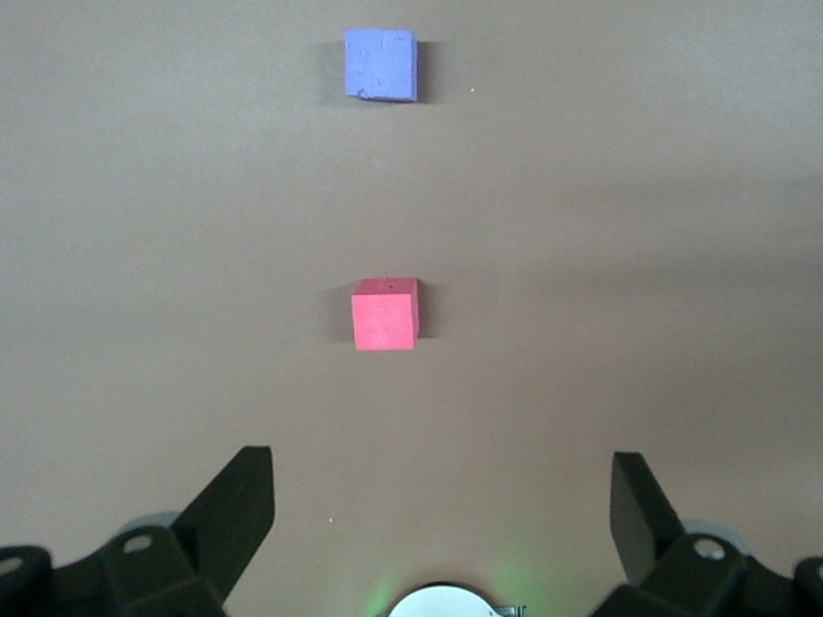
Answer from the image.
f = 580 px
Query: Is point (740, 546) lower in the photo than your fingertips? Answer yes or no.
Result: Yes
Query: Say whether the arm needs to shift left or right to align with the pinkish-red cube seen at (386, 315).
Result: Left
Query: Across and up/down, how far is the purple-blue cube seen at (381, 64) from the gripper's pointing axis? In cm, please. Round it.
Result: Left 8 centimetres; up 21 centimetres
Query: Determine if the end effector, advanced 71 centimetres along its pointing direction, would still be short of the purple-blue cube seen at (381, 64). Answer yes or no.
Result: No
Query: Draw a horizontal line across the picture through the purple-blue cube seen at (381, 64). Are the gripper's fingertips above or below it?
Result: Below
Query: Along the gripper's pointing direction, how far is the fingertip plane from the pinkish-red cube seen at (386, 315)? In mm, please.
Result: 414 millimetres
